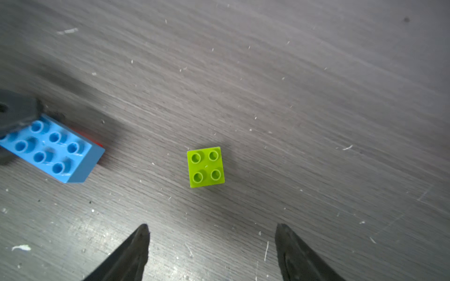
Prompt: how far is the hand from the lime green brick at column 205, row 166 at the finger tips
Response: About 5.4 centimeters from the lime green brick at column 205, row 166.

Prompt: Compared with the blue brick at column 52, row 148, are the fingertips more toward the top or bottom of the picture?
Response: The fingertips are closer to the bottom edge than the blue brick at column 52, row 148.

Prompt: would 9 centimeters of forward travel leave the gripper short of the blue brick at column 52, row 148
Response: No

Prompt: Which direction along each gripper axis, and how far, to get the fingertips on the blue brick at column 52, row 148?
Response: Measured from the fingertips in the end effector's frame, the blue brick at column 52, row 148 lies 13.4 centimeters left, 2.7 centimeters up and 4.6 centimeters forward.

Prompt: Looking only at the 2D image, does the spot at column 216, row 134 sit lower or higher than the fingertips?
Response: In the 2D image, the spot at column 216, row 134 appears higher than the fingertips.

